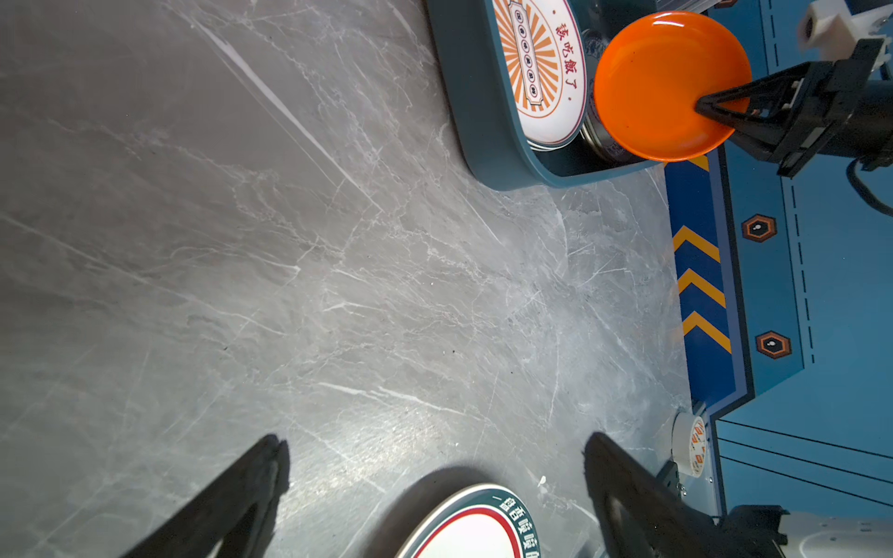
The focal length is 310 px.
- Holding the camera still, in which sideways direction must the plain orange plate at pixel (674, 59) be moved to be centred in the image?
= left
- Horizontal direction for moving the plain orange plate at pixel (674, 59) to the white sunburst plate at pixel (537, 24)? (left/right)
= left
